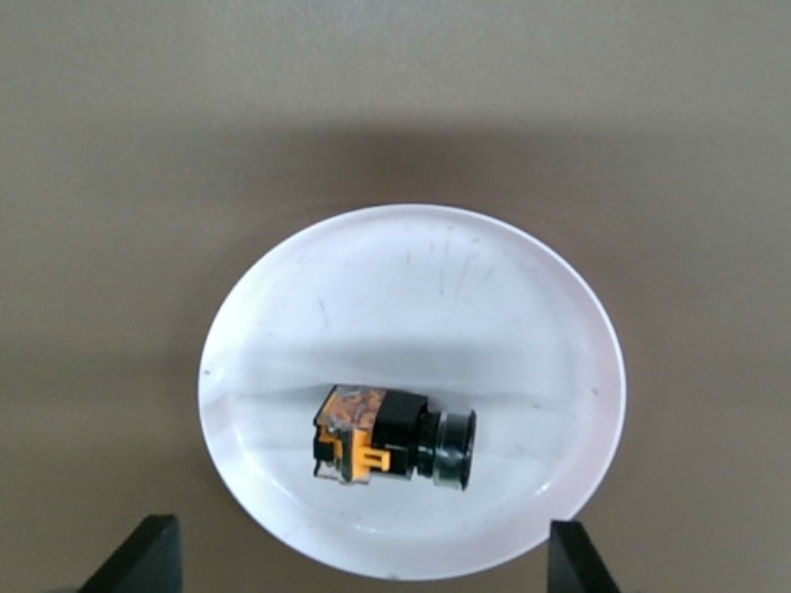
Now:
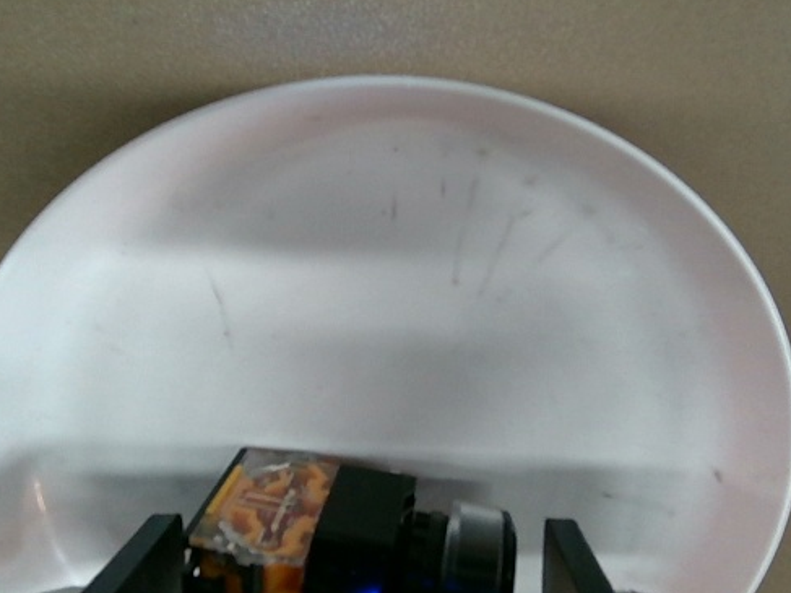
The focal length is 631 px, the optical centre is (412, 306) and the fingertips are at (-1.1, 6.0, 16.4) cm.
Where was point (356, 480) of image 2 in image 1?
[395, 397]
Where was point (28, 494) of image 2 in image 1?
[229, 408]
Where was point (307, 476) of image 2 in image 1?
[370, 397]
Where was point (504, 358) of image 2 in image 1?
[470, 331]
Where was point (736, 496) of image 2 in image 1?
[603, 401]
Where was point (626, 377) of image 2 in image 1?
[537, 338]
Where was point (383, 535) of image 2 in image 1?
[409, 418]
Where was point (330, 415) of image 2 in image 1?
[380, 364]
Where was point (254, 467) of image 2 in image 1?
[341, 393]
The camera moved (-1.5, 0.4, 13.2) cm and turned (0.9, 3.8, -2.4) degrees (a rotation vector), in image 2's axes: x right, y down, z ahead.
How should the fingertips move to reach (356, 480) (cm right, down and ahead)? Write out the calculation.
Same point in image 1: (395, 397)
Lens distortion: small
With the camera's turn undone = (395, 397) rotated by (-0.9, -3.8, 2.4) degrees = (349, 406)
Disparity in y = 406 - 480 = -74 px
Pixels from centre = 406 - 306 = 100 px
Depth = (focal length × move down - pixels from centre × move ahead) / disparity = (631 × 0.4 - 100 × 13.2) / (-74) = (252.4 - 1320) / (-74) = -1067.6 / (-74) = 14.4 cm
Right of the camera = (x - centre x) × depth / focal length = (356 - 412) × 14.4 / 631 = -1.3 cm
Down from the camera = (y - centre y) × depth / focal length = (480 - 306) × 14.4 / 631 = 4.0 cm
Offset = (right, down, depth) - fingertips = (-1.3, 4.0, 14.4) - (-1.1, 6.0, 16.4) = (-0.2, -2.0, -2.0) cm
Between the fingers? no
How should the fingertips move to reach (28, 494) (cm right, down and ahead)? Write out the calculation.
Same point in image 1: (229, 408)
Lens distortion: small
With the camera's turn undone = (229, 408) rotated by (-0.9, -3.8, 2.4) degrees = (178, 412)
Disparity in x = 178 - 28 = 150 px
Pixels from centre = 178 - 412 = -234 px
Depth = (focal length × move right - pixels from centre × move ahead) / disparity = (631 × (-1.5) - (-234) × 13.2) / 150 = (-946.5 - (-3088.8)) / 150 = 2142.3 / 150 = 14.3 cm
Right of the camera = (x - centre x) × depth / focal length = (28 - 412) × 14.3 / 631 = -8.7 cm
Down from the camera = (y - centre y) × depth / focal length = (494 - 306) × 14.3 / 631 = 4.3 cm
Offset = (right, down, depth) - fingertips = (-8.7, 4.3, 14.3) - (-1.1, 6.0, 16.4) = (-7.6, -1.7, -2.1) cm
Between the fingers? no
